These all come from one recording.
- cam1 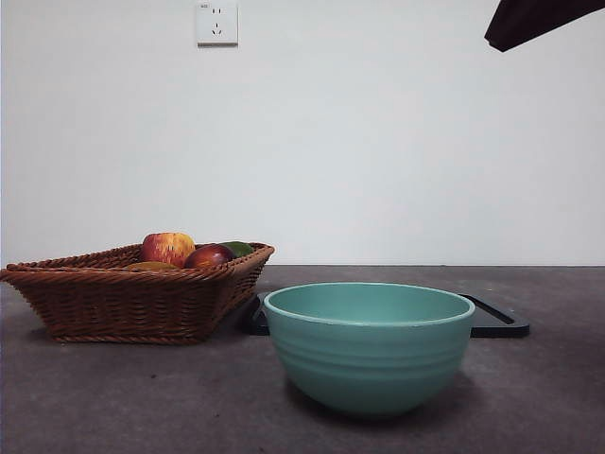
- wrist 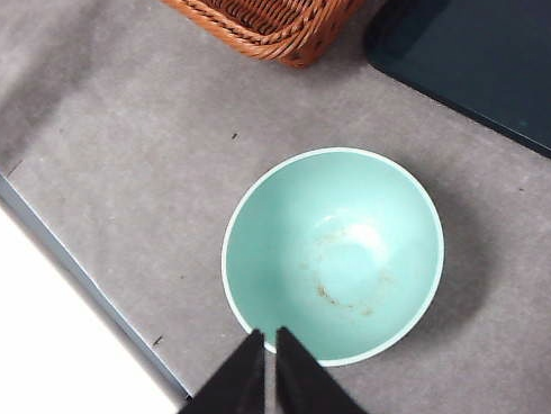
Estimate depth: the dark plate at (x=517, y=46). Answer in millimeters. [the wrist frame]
329 mm.
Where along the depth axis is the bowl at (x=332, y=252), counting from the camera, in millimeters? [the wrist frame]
323 mm.
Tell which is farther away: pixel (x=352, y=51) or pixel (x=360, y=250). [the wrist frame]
Pixel (x=352, y=51).
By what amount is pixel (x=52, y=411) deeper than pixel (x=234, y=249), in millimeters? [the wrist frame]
63 mm.
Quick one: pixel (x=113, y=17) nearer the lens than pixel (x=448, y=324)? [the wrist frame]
No.
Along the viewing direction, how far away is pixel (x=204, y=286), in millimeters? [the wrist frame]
345 mm.
